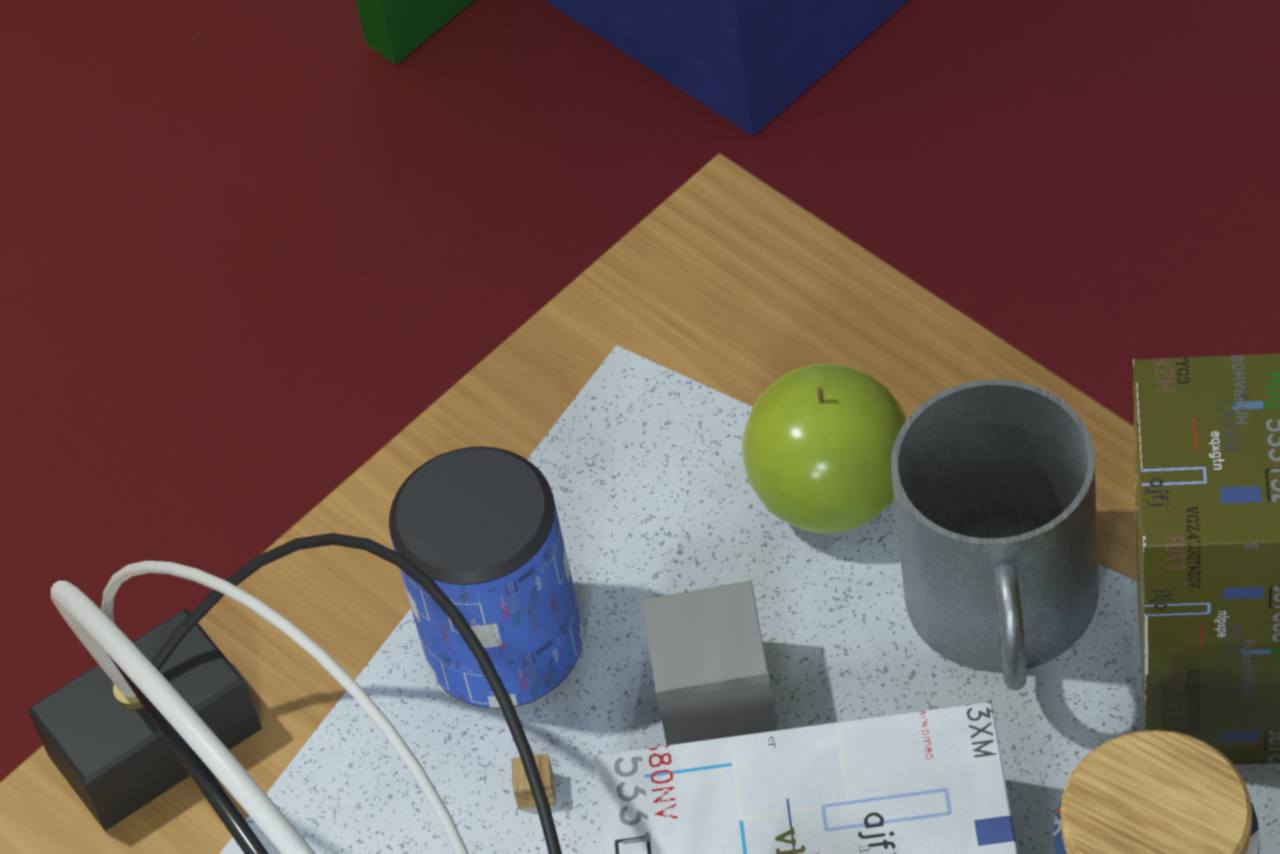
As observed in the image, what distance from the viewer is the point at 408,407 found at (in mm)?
2773

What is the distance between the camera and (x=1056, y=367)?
2729 mm

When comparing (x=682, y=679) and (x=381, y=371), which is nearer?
(x=682, y=679)

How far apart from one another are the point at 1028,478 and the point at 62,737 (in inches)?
17.86

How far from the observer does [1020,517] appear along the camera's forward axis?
1.800 meters

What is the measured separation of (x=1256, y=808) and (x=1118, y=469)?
0.193 m

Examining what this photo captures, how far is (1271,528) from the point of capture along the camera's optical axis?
1.577 m

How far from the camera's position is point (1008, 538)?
167.5 centimetres

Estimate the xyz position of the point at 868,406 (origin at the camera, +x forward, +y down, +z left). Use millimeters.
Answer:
(1768, -9, -104)

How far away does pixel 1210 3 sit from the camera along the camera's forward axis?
2.915 meters

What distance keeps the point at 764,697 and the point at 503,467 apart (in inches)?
6.09

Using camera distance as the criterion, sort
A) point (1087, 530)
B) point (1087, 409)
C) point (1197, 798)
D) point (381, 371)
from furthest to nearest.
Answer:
point (381, 371)
point (1087, 409)
point (1087, 530)
point (1197, 798)

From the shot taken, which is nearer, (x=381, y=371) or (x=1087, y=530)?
(x=1087, y=530)

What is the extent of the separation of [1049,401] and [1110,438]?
0.382ft

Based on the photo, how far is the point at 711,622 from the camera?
5.671 feet

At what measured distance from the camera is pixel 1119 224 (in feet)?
9.183

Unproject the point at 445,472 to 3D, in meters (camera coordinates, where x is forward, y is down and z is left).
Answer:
(1.720, 0.020, 0.086)

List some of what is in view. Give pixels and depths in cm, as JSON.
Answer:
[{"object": "cube", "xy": [709, 663], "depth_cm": 171.6}, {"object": "can", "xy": [489, 572], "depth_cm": 168.7}]
